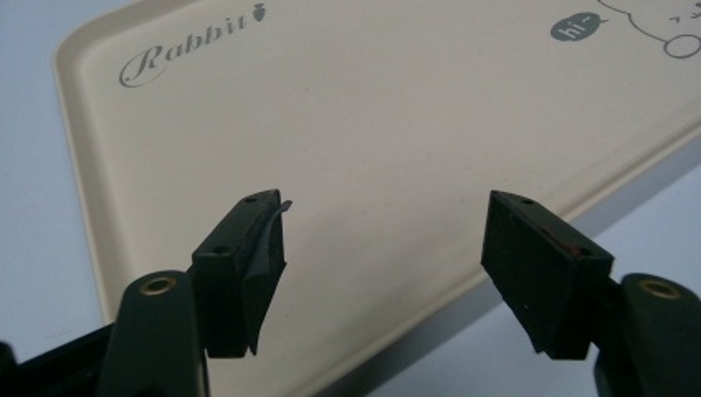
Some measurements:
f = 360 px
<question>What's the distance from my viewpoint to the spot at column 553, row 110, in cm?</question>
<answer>19.9 cm.</answer>
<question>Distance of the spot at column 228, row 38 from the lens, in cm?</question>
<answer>27.2 cm.</answer>
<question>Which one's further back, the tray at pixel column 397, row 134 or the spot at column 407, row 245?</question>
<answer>The tray at pixel column 397, row 134.</answer>
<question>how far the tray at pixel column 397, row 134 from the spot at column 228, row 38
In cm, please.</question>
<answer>16.0 cm.</answer>
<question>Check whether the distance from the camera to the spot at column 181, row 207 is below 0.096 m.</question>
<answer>Nope.</answer>
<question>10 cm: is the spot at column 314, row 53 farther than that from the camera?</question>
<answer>Yep.</answer>
